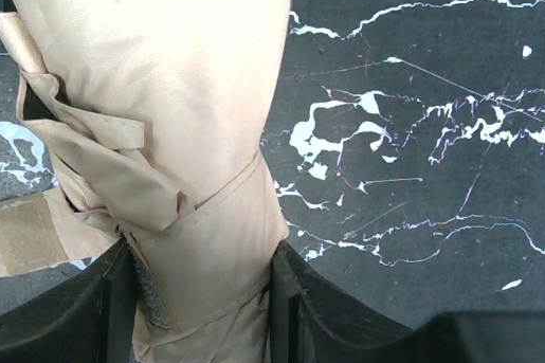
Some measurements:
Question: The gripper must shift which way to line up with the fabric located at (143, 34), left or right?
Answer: left

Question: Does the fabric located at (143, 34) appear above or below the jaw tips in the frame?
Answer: above

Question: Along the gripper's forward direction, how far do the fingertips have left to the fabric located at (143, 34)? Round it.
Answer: 2cm

